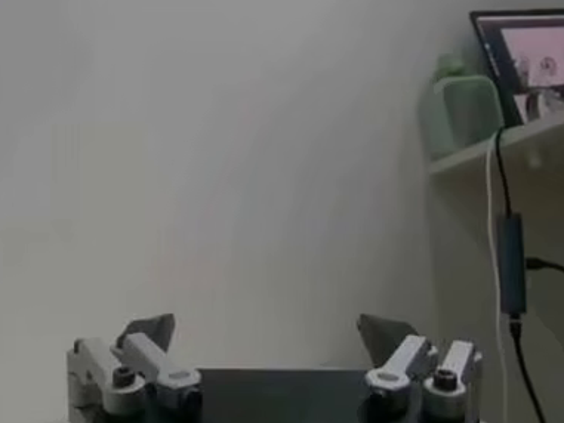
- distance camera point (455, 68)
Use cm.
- 87.1cm
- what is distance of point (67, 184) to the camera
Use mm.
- 658mm
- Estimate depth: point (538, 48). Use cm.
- 94.6cm
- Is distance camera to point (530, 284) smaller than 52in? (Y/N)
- Y
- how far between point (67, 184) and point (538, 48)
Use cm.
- 87.6cm
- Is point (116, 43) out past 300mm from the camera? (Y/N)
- Y
